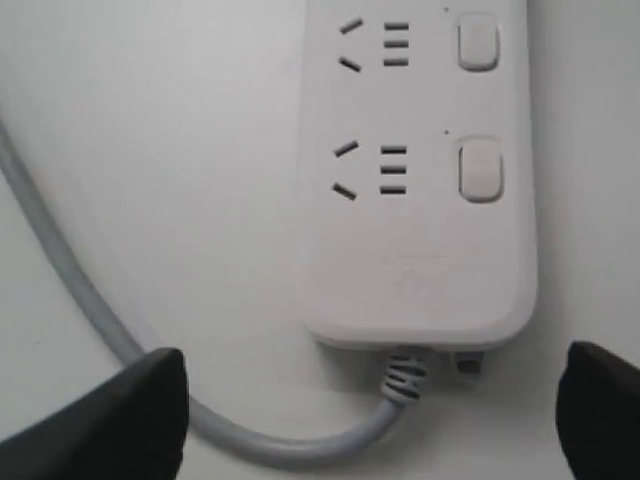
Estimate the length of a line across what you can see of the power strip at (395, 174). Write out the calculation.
Actual size ≈ 6.3 cm
Edges: (300, 174), (532, 174)
Size in the image = 532 - 300 = 232 px
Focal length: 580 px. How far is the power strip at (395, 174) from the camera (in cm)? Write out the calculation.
Depth = focal length · actual size / size in the image = 580 · 6.3 / 232 = 15.8 cm
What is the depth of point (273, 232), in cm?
19.2
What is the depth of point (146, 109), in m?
0.20
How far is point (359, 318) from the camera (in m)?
0.15
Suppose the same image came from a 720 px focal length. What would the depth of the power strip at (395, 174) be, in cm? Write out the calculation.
Depth = focal length · actual size / size in the image = 720 · 6.3 / 232 = 19.6 cm
